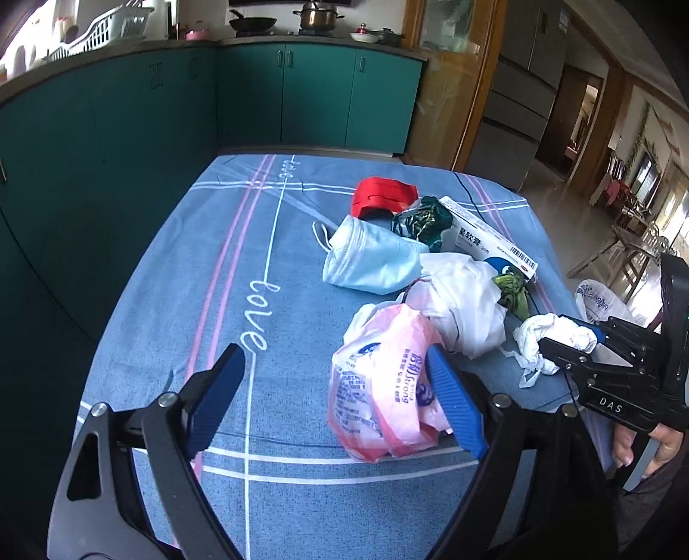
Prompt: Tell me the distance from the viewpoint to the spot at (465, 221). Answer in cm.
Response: 25.3

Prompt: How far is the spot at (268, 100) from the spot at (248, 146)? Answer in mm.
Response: 352

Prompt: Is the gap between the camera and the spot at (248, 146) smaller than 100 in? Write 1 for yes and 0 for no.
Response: 1

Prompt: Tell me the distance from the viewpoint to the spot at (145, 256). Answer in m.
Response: 0.222

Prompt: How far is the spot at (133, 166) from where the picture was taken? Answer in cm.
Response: 62.6

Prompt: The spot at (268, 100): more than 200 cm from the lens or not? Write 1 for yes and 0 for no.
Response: 0

